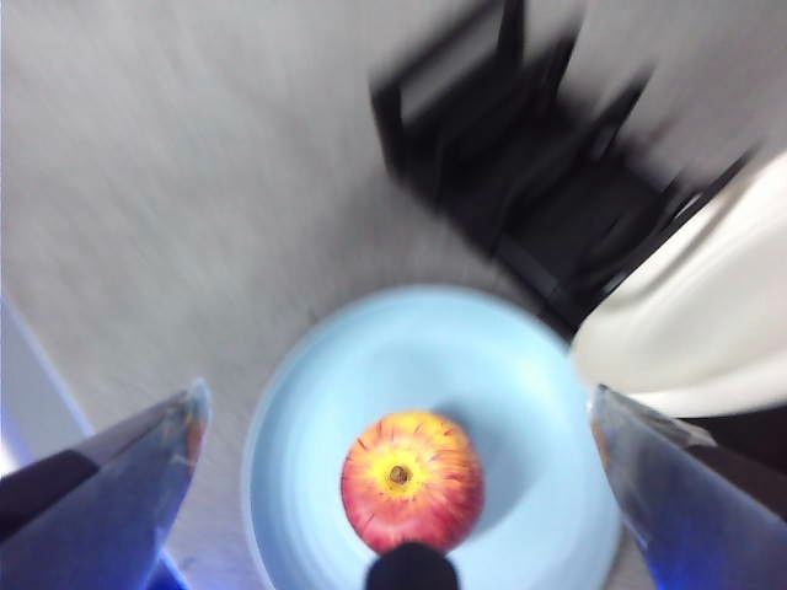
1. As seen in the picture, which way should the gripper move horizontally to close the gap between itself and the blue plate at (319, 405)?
left
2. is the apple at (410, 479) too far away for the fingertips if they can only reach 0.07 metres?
yep
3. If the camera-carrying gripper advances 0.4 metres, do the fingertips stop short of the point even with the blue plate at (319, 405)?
nope
